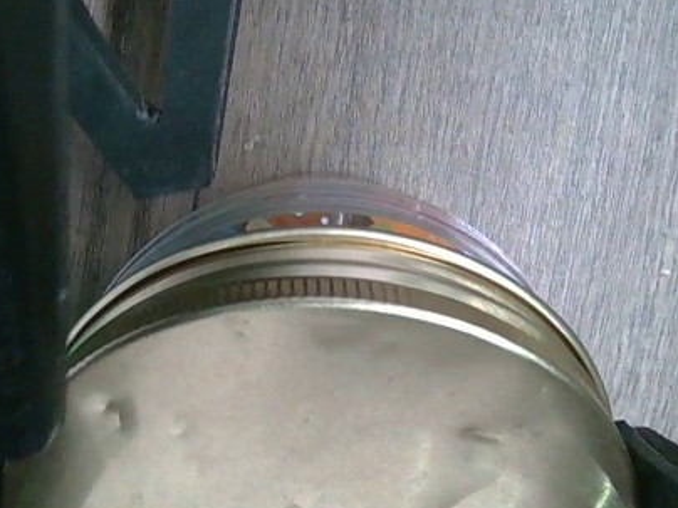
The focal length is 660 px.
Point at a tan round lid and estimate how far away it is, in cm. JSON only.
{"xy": [304, 463], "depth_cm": 7.3}
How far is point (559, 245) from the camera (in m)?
0.15
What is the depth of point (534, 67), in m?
0.15
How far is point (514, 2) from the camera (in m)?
0.15
